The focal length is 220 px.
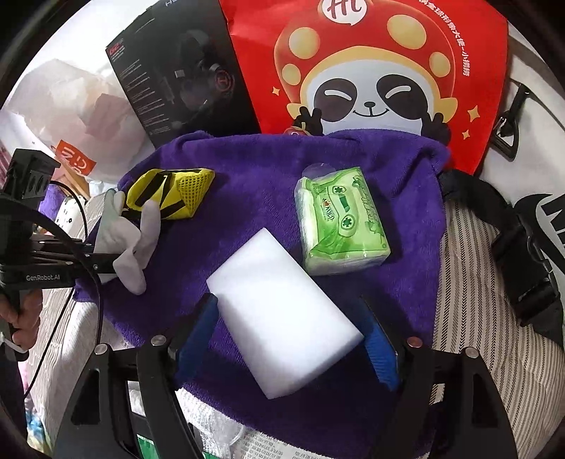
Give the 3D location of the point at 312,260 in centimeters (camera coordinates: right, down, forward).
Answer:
(1.6, 1.2, 12.8)

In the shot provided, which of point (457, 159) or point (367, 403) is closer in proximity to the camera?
point (367, 403)

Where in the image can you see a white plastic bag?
(71, 117)

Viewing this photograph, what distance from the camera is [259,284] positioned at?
108 mm

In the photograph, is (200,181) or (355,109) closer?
(355,109)

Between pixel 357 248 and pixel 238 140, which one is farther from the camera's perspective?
pixel 238 140

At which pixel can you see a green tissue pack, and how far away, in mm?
(341,221), 128 mm

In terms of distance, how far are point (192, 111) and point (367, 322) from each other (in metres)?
0.276

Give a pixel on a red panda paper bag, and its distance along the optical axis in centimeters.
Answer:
(371, 71), 11.5 centimeters

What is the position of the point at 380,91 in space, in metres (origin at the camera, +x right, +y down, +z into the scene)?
(0.072, -0.113, 0.125)

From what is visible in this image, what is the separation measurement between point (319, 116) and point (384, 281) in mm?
142

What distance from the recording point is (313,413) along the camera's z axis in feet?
0.280

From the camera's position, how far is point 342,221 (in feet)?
0.419

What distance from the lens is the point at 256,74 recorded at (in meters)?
0.154

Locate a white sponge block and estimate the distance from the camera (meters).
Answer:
(283, 314), 0.096 meters

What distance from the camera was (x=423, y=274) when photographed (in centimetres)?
9.9

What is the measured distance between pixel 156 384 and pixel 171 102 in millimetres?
291

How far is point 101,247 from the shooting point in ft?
0.481

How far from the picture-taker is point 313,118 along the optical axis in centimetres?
16.8

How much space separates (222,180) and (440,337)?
236mm

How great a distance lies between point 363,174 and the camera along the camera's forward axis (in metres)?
0.165
